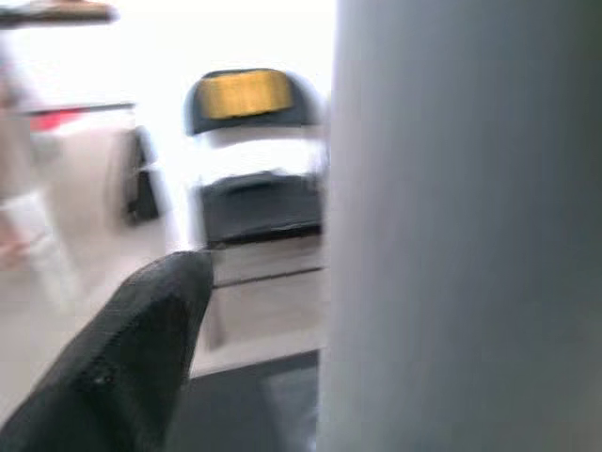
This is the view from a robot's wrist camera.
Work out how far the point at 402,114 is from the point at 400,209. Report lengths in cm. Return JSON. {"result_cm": 1.6}
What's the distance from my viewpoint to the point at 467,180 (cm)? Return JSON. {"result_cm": 5.9}
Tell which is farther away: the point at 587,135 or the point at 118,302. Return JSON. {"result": "point at 118,302"}
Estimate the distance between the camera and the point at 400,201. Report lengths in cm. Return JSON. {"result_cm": 6.2}
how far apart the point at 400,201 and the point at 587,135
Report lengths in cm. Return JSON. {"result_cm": 2.7}
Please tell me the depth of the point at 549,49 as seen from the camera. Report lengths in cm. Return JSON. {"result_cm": 5.3}
